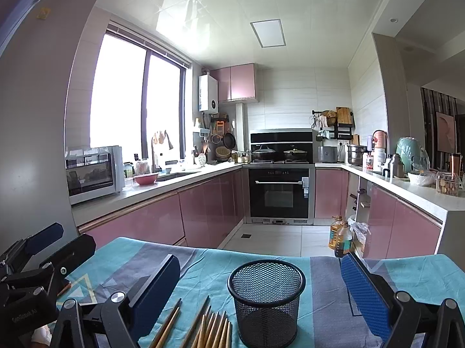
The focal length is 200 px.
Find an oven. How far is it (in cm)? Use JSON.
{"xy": [280, 194], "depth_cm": 247.5}
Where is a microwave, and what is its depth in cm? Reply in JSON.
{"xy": [93, 170], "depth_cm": 69.4}
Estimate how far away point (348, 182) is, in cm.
205.4
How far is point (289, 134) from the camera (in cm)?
266.0
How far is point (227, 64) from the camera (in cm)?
233.5
